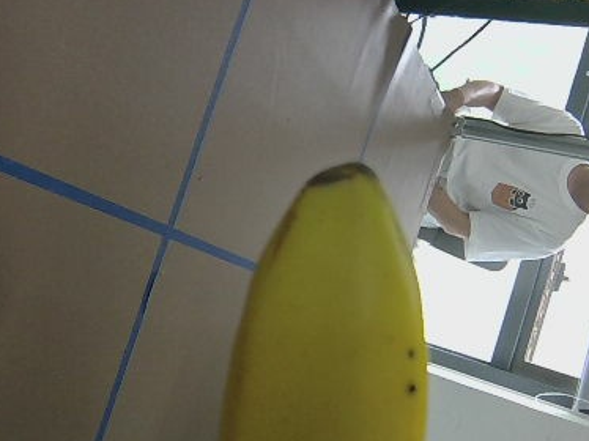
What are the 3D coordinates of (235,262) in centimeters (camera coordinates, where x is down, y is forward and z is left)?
(4.5, 77.7, 6.3)

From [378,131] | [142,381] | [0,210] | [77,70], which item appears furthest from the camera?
[378,131]

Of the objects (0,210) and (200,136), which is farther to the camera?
(200,136)

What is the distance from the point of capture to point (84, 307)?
57.1cm

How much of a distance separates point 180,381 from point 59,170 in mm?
306

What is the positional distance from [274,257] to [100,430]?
0.549 metres

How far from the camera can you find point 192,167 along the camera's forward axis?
2.171 feet

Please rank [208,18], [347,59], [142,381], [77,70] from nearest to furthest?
[77,70] → [208,18] → [142,381] → [347,59]

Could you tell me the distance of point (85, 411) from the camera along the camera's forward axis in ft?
1.988

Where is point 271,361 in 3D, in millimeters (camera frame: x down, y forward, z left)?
(25, 131, 4)

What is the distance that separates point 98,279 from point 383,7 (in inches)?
22.46

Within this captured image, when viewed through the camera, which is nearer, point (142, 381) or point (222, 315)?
point (142, 381)

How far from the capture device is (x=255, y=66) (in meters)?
0.718

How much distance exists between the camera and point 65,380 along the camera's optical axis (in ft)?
1.871

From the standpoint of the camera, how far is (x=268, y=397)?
0.425 ft

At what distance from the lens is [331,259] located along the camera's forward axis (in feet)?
0.433

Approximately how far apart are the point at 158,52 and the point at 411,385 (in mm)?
491

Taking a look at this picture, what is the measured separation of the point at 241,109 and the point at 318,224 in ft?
1.936

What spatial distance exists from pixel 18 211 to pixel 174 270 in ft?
0.690

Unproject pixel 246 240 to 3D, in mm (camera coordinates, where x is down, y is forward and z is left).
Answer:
(21, 790, 52)

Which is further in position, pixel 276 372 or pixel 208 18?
pixel 208 18

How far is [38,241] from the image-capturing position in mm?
507

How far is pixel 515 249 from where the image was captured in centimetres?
239.5
